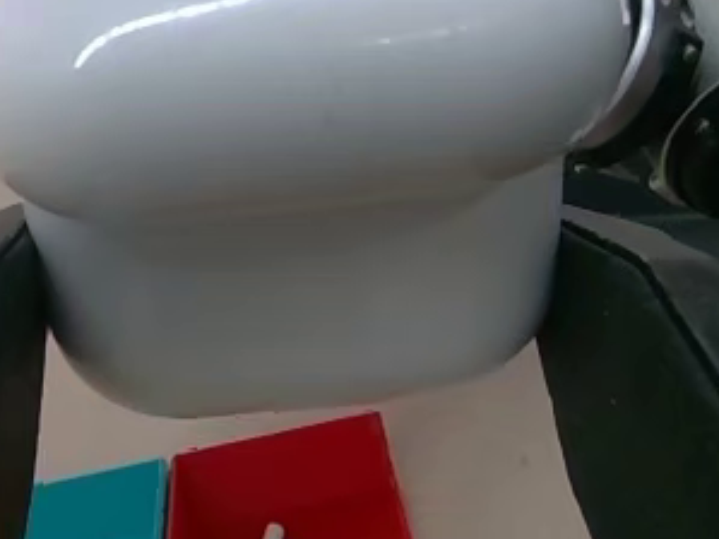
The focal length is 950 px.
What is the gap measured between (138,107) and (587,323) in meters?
0.047

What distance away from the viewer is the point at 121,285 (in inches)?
3.36

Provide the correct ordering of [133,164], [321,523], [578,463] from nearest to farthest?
[133,164]
[578,463]
[321,523]

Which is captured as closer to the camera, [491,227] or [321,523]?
[491,227]

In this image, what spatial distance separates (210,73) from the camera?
66 mm

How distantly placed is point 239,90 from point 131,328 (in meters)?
0.031

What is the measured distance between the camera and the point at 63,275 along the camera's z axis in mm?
87

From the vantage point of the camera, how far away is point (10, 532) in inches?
3.05

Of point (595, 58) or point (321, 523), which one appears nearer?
point (595, 58)

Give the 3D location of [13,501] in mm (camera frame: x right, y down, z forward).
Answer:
(-30, 20, 78)

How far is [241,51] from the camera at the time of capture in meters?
0.066

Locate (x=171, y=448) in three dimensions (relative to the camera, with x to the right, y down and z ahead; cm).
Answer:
(-7.3, 7.0, 36.5)

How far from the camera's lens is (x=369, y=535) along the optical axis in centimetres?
30.9

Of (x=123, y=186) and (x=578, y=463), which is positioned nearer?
(x=123, y=186)

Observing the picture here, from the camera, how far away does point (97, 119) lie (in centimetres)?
6.6

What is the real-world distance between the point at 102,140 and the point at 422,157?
0.078 ft

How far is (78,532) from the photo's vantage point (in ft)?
1.052

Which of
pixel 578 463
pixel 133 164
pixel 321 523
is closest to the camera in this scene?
pixel 133 164

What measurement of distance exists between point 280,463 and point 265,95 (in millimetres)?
265

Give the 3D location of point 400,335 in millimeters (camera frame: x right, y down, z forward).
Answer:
(3, 6, 91)

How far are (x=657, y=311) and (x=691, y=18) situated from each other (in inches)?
9.68

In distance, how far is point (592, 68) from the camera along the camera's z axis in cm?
7.2
